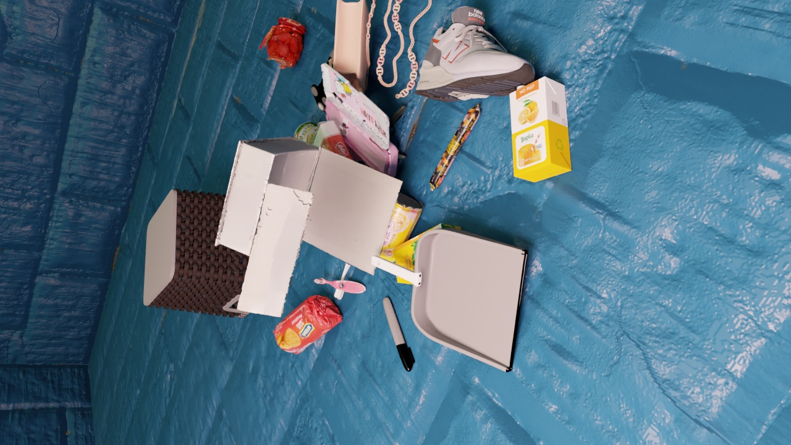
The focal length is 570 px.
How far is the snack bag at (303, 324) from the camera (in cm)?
110.7
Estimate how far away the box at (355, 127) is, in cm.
99.8
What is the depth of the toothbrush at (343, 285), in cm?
106.6
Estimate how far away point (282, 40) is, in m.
1.348
